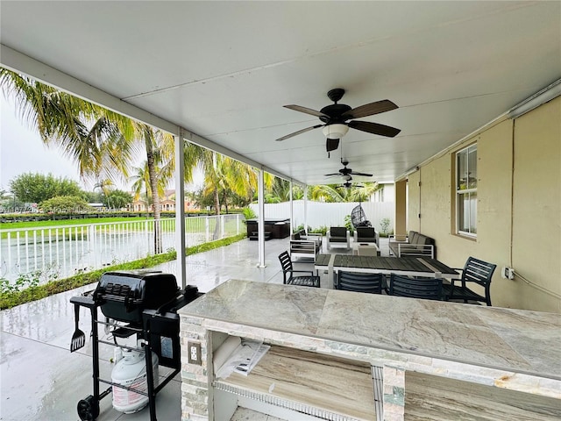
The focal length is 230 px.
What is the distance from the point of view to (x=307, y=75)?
200 cm

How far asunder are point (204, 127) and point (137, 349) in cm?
275

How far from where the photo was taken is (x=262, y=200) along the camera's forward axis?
19.6 feet

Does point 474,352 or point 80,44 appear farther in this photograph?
point 80,44

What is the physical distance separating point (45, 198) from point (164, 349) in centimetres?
646

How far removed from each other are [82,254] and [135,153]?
8.57 feet

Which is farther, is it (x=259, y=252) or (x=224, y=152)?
(x=259, y=252)

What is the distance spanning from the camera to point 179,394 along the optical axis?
1.93 metres

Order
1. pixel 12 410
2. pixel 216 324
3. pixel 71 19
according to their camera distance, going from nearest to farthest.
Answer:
1. pixel 216 324
2. pixel 71 19
3. pixel 12 410

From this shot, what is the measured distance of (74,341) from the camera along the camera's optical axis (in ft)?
5.35

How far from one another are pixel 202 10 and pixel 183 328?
71.2 inches

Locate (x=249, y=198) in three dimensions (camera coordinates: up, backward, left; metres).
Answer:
(0.88, -16.77, 2.31)

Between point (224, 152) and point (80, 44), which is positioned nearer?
point (80, 44)

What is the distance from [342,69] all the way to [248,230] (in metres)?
9.31

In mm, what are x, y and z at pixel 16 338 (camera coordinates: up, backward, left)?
(-1495, -2648, 3099)

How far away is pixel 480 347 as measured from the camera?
2.84 ft

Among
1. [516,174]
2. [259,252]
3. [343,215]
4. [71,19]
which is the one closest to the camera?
[71,19]

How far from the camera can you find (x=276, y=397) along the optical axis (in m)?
1.07

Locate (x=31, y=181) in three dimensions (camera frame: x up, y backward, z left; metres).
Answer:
(0.69, -5.30, 5.85)

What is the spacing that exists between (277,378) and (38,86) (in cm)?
482

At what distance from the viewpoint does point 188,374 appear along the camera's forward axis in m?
1.20

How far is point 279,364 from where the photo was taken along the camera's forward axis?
1268mm

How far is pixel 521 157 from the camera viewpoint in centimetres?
272
